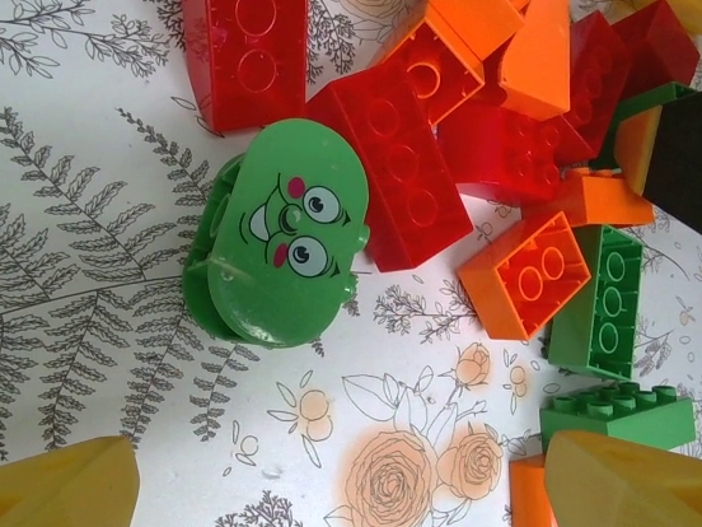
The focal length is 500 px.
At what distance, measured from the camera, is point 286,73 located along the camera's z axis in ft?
0.502

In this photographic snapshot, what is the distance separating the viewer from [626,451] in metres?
0.081

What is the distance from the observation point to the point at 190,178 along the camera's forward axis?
0.492 feet

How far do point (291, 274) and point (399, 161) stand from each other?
6.0 cm

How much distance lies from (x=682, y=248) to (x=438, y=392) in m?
0.198

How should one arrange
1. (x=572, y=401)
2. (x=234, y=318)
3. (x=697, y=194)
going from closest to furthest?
(x=234, y=318) < (x=697, y=194) < (x=572, y=401)

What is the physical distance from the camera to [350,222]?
0.141 meters

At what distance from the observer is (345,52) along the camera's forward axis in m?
0.184

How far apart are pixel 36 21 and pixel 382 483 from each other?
0.587 feet

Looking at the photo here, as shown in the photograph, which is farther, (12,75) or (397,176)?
(397,176)

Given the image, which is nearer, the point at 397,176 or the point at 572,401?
the point at 397,176

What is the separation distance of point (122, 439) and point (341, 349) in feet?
0.303

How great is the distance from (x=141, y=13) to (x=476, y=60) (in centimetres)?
11.4

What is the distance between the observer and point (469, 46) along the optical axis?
0.601 ft

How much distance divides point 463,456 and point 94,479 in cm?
15.1

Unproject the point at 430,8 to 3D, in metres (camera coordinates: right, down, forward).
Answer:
(0.027, -0.088, 0.173)

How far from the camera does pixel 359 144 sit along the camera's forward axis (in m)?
0.155

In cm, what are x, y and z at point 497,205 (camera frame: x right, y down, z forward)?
(6.4, -2.5, 21.7)

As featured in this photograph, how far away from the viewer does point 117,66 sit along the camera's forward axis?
14.3 cm

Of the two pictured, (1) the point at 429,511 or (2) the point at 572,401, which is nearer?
(1) the point at 429,511

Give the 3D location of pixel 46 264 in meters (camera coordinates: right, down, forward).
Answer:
(-0.081, 0.000, 0.128)

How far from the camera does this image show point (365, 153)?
15.8 centimetres

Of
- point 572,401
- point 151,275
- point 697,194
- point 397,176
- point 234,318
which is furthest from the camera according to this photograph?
point 572,401
